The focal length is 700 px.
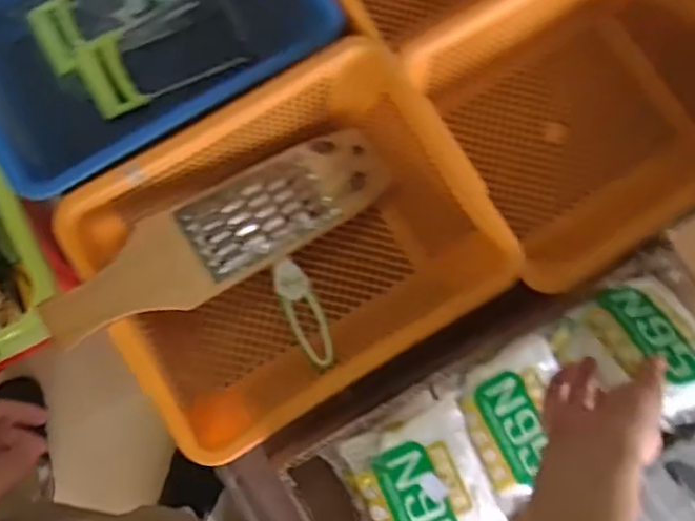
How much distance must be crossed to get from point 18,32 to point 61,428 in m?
0.961

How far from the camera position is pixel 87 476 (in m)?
1.449

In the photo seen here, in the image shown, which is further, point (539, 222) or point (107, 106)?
point (539, 222)

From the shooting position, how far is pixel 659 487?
2.264ft

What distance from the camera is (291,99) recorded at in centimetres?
70.0

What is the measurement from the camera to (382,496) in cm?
60.6

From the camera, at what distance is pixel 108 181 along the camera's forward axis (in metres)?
0.642

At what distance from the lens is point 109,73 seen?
756 millimetres

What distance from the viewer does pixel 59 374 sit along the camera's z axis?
1.434 meters

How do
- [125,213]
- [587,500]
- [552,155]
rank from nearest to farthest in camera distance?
[587,500] → [125,213] → [552,155]

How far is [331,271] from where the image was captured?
80.9 cm

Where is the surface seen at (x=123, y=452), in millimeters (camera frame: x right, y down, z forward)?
(-494, 424, 1473)

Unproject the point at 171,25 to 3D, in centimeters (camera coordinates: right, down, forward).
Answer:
(-20.3, -27.1, 79.5)

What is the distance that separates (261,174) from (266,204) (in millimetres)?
42

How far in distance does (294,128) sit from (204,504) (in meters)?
0.935

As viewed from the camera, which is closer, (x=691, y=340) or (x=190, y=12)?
(x=691, y=340)

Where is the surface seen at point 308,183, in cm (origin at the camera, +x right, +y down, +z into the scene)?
(-4.1, -7.8, 71.3)

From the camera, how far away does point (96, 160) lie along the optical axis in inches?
25.46

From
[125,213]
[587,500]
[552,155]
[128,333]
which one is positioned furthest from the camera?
[552,155]

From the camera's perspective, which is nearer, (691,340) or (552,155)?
(691,340)

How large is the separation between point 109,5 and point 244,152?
0.272 meters

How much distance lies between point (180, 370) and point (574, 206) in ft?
1.639

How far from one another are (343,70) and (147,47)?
24.4 cm
